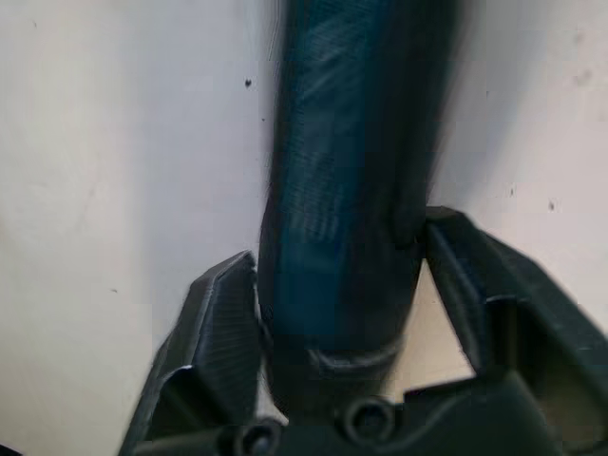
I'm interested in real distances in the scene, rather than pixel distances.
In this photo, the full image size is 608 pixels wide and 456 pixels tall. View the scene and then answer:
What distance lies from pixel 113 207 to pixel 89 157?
0.065ft

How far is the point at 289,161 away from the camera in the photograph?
0.082 metres

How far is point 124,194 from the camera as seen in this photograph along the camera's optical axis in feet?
0.445

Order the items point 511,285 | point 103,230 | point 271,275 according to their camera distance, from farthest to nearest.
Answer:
1. point 103,230
2. point 271,275
3. point 511,285

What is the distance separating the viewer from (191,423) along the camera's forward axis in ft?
0.216

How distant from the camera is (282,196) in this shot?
0.278 ft

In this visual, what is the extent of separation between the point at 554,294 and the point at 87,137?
0.143m

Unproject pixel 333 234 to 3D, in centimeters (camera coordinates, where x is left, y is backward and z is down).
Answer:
(-0.7, -8.2, 0.2)

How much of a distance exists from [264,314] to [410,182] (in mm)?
49

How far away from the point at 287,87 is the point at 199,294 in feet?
0.161

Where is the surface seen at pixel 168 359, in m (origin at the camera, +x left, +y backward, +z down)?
(0.025, -0.068, 0.025)

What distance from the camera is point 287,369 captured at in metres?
0.093

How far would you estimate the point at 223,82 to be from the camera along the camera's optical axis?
10.6cm

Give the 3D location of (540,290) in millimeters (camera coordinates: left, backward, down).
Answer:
(-42, -66, 12)

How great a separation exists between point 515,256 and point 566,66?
47 millimetres

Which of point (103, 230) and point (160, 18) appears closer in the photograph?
point (160, 18)

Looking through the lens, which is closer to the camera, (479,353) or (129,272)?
(479,353)

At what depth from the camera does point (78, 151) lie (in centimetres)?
13.3

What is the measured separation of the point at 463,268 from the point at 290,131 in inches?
1.78

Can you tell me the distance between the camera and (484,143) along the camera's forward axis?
0.093 m

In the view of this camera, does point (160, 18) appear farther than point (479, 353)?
Yes

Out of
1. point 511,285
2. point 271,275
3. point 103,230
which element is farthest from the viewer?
point 103,230

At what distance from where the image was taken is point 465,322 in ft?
0.239
